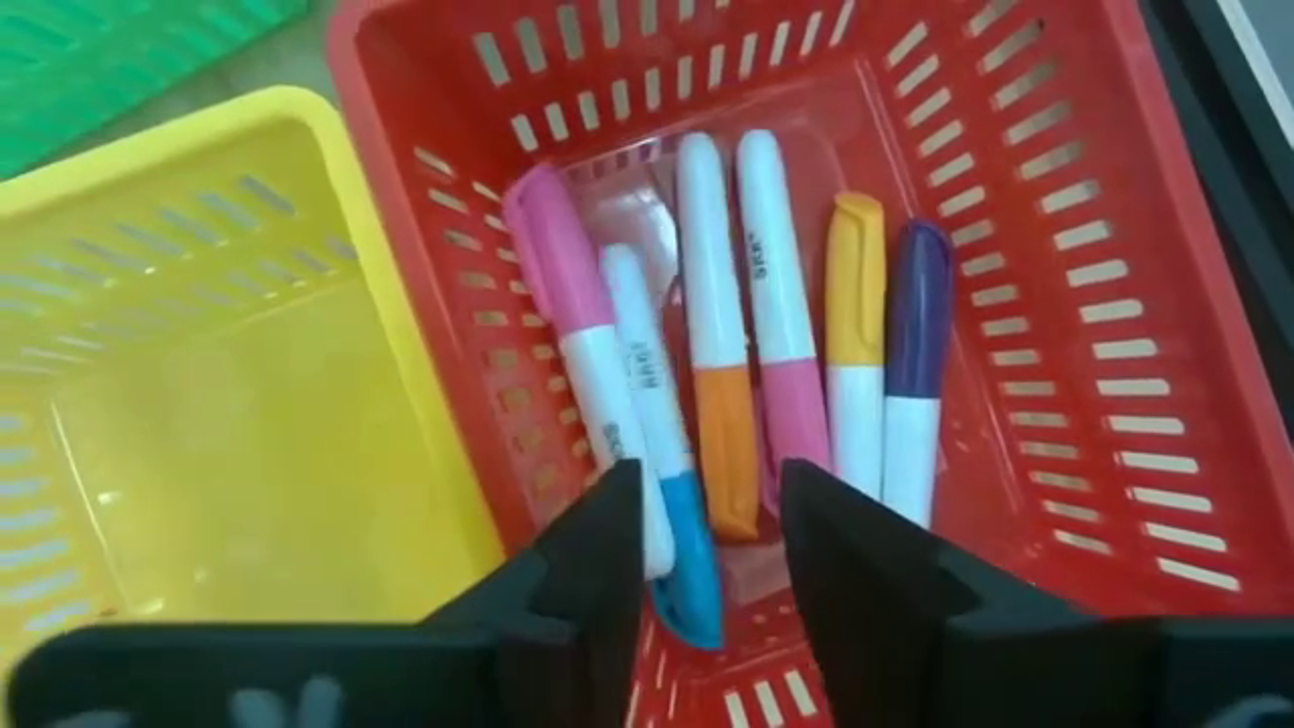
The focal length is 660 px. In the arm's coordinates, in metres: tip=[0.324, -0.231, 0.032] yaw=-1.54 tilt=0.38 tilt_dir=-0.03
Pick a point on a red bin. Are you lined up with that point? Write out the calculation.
Red bin: pixel (405, 59)
Spot straight below the gripper: (696, 460)
Gap right in the picture ~ -0.049 m
Gap up in the picture ~ 0.067 m
Picture right, in the arm's axes = (cos(yaw), sin(yaw)) = (cos(-1.54), sin(-1.54)) = (0.031, -1.000)
Picture up, in the arm's axes = (-sin(yaw), cos(yaw)) = (1.000, 0.031)
Move = gap right * picture right + gap up * picture up = -0.049 * (0.031, -1.000) + 0.067 * (1.000, 0.031) = (0.065, 0.051) m
Goal = tip + move = (0.324, -0.231) + (0.065, 0.051) = (0.389, -0.180) m
Distance to move = sqrt(0.065**2 + 0.051**2) = 0.083 m
Lined up (within 0.02 m)? 0.083 >= 0.02, so no
